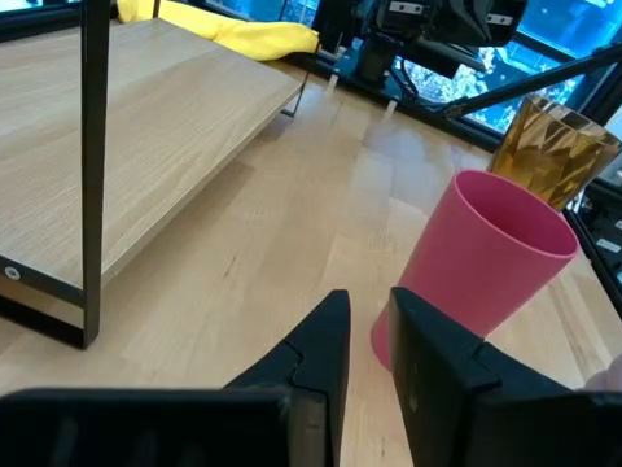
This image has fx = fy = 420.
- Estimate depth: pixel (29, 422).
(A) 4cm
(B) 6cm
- A
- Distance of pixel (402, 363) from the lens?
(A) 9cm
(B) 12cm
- A
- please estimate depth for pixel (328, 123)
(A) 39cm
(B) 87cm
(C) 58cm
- C
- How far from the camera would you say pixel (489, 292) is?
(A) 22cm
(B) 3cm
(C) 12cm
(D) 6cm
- A
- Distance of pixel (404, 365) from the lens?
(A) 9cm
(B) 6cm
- A
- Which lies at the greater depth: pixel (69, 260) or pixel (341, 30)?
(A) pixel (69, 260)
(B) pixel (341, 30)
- B
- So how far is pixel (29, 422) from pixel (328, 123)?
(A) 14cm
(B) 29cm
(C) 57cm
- C
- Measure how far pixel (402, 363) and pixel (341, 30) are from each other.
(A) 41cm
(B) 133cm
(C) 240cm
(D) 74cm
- D
